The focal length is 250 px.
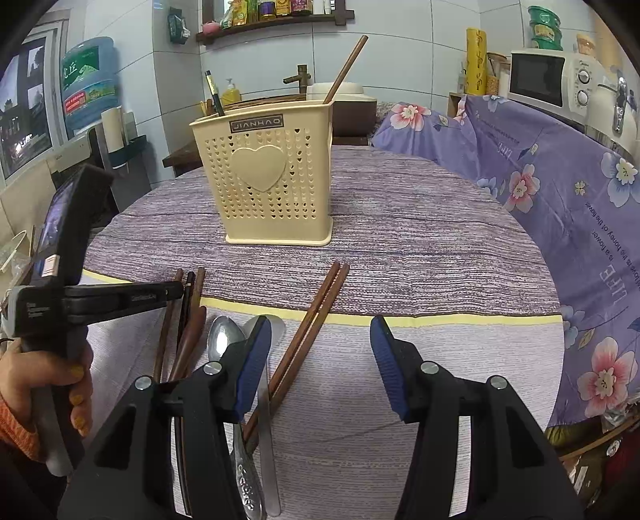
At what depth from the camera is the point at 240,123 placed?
192 mm

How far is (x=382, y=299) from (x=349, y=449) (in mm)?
132

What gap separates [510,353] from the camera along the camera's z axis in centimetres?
15.2

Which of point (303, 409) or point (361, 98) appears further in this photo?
point (361, 98)

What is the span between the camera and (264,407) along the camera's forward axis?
14.2 centimetres

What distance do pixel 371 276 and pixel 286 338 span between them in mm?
103

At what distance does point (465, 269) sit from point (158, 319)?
32.4 cm

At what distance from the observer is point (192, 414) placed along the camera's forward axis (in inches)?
2.09

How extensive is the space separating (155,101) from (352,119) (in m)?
0.785

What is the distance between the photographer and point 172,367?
163 millimetres

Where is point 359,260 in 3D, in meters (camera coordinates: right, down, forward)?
(0.041, 0.002, 0.257)

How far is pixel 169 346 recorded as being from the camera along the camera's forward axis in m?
0.179

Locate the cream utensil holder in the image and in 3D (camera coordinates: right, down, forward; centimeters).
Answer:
(276,180), at (-4.3, -7.6, 23.1)

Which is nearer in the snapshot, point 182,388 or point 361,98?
point 182,388

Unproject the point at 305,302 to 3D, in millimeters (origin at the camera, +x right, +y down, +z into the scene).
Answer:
(-13, 40, 218)

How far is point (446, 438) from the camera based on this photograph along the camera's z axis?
0.148 ft

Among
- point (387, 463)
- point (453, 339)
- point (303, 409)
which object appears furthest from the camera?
point (453, 339)

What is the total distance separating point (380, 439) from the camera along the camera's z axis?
121mm
